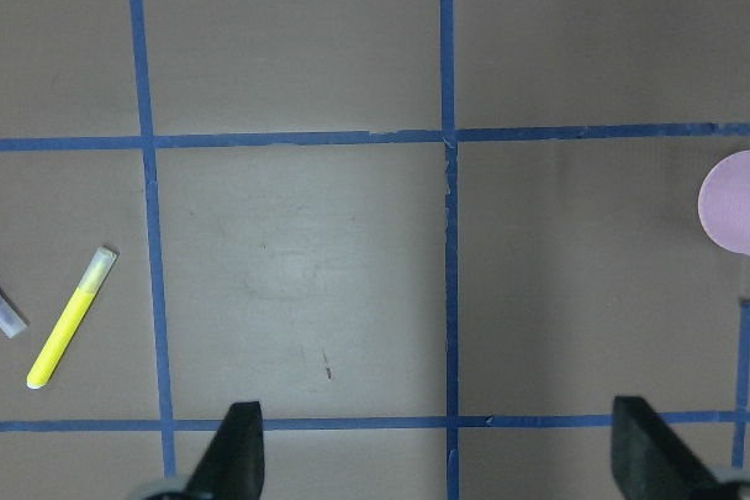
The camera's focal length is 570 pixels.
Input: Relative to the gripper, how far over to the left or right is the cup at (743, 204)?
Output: Right: 9.0 inches.
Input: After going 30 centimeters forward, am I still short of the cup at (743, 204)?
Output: No.
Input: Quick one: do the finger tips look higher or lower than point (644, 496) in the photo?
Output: Higher.
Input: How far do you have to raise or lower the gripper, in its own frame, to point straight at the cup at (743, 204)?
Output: Up: 1.3 inches.
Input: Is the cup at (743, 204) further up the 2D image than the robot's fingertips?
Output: Yes.
